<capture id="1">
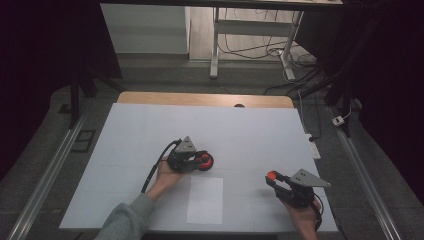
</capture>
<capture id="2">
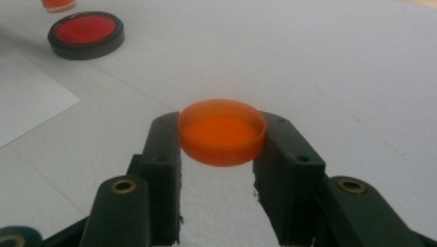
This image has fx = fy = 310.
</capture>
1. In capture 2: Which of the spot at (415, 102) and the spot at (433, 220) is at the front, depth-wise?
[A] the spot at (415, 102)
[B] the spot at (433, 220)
B
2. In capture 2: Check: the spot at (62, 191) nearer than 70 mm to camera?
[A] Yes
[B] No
B
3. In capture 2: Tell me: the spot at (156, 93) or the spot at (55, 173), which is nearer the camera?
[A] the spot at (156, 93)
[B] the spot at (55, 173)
B
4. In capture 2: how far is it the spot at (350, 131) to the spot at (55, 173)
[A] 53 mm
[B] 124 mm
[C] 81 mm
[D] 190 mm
D
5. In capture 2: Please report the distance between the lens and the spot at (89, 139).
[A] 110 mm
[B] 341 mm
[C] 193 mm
C
